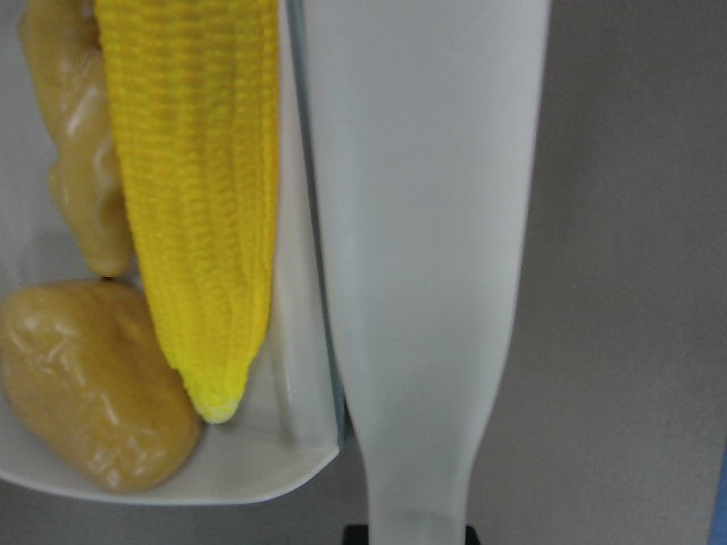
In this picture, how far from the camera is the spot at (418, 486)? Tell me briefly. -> The spot at (418, 486) has a depth from the camera of 13.5 centimetres.
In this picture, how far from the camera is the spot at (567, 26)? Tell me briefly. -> The spot at (567, 26) has a depth from the camera of 16.4 centimetres.
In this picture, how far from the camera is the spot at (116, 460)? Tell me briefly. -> The spot at (116, 460) has a depth from the camera of 19.2 centimetres.
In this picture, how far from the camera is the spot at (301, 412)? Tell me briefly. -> The spot at (301, 412) has a depth from the camera of 22.7 centimetres.
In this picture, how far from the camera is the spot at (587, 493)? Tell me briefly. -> The spot at (587, 493) has a depth from the camera of 21.8 centimetres.
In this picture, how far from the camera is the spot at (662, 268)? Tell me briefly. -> The spot at (662, 268) has a depth from the camera of 18.2 centimetres.
